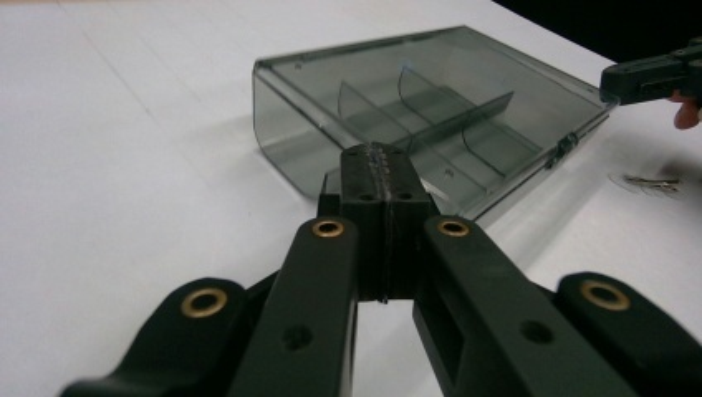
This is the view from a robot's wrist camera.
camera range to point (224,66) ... 9.8 in
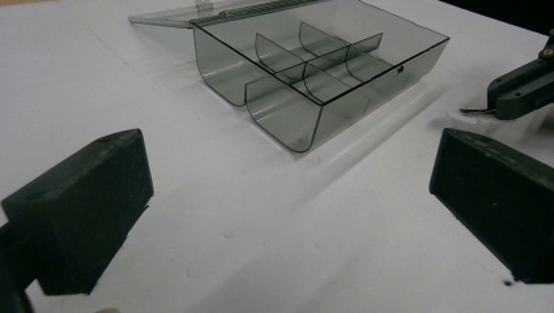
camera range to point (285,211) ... 6.0 in
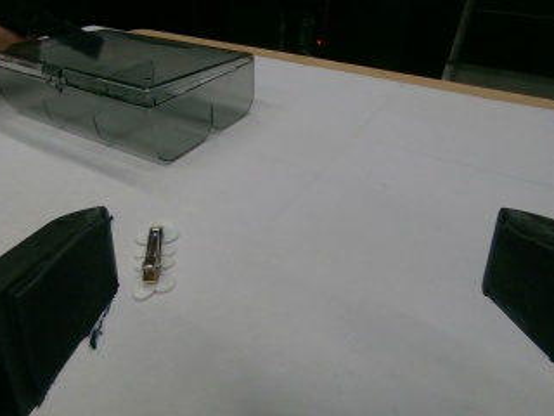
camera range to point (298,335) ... 6.1 in
